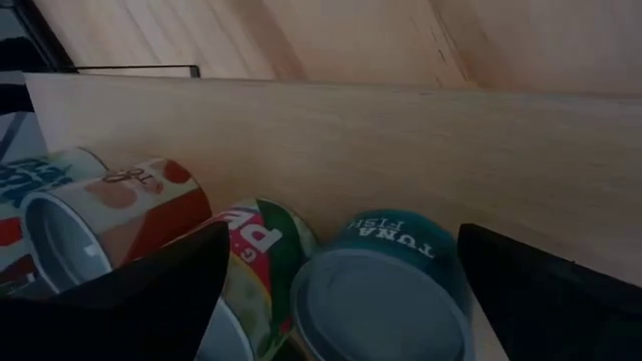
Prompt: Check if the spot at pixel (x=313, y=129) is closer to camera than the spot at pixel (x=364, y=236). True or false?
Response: False

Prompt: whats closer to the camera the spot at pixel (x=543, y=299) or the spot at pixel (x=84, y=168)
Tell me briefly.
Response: the spot at pixel (x=543, y=299)

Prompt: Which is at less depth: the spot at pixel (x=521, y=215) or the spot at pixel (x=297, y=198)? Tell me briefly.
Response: Going with the spot at pixel (x=521, y=215).

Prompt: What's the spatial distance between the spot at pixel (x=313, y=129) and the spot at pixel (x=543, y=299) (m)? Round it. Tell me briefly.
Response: roughly 0.09 m

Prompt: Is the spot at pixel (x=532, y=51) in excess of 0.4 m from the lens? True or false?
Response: False

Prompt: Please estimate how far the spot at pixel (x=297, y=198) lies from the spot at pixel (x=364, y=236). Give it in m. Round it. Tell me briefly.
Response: Somewhere around 0.05 m.

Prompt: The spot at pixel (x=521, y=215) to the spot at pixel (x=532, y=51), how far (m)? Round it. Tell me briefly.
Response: I'd say 0.16 m.

